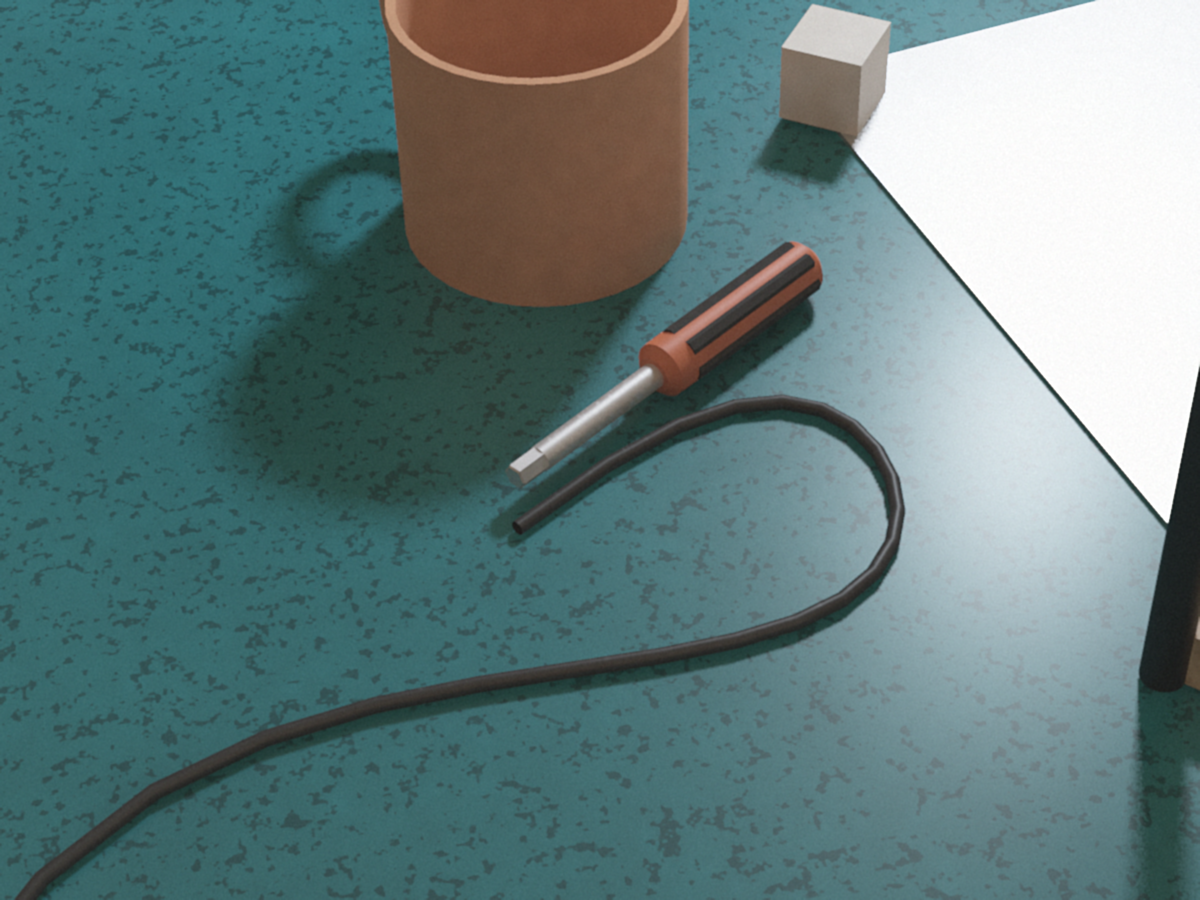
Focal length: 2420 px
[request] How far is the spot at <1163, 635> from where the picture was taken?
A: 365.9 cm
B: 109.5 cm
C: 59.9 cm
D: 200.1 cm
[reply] C
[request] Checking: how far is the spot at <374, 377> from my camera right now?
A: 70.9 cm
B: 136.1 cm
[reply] A
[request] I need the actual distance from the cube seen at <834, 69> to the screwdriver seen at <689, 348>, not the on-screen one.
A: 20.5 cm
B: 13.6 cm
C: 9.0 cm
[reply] B
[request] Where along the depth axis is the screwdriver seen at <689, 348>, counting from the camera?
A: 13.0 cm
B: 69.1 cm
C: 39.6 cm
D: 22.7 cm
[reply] B
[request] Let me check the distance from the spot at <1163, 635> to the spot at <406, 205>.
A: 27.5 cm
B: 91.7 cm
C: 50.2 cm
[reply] A
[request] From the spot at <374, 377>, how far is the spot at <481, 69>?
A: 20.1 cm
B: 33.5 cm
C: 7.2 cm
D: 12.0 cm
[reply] D
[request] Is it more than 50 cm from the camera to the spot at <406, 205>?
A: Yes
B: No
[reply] A
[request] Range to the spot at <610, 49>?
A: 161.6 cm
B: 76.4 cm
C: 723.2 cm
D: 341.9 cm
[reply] B
